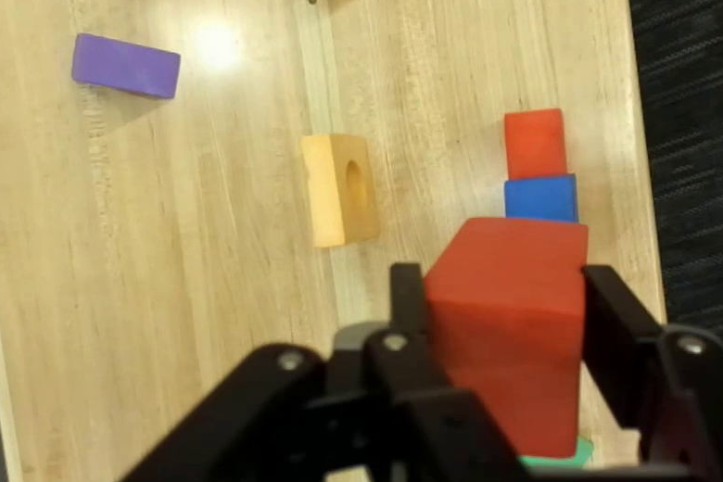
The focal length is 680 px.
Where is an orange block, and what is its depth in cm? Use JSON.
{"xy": [534, 129], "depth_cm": 43.6}
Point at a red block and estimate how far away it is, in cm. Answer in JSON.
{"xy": [505, 286], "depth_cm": 15.5}
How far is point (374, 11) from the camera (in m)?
0.504
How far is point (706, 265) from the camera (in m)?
1.381
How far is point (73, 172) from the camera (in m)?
0.601
